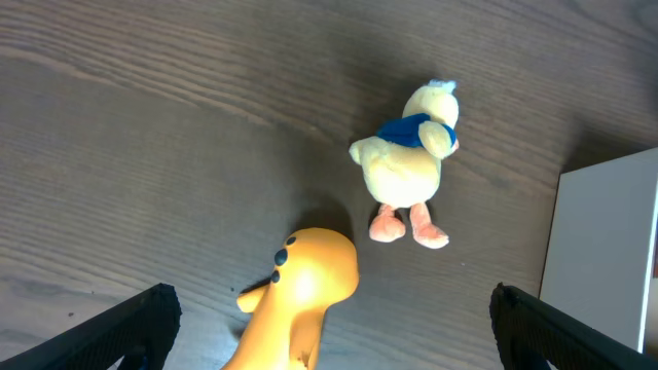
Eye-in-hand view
the orange toy left-right relation to gripper	left
fingertip-to-fuzzy cloth duck at pixel (x=398, y=155) lateral offset	right: 5.3 centimetres
